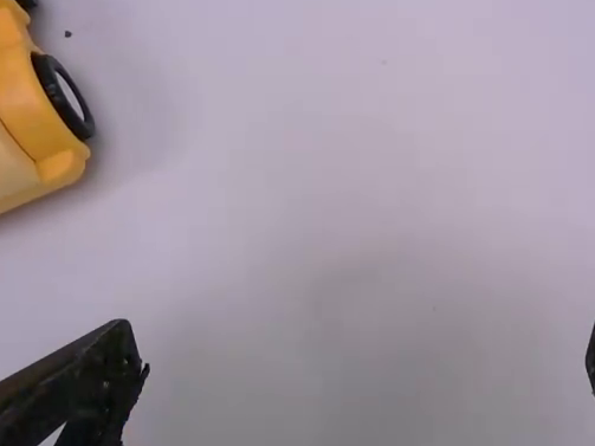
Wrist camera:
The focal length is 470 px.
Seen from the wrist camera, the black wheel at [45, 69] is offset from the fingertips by 9 centimetres to the left.
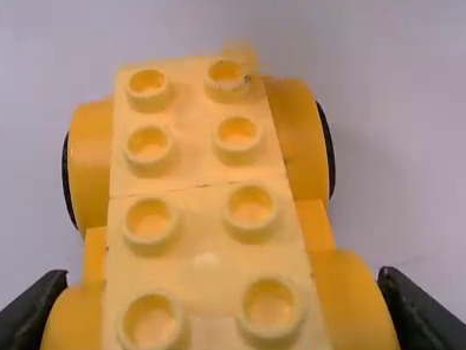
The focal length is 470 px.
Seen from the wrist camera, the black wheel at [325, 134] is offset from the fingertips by 2 centimetres to the right.
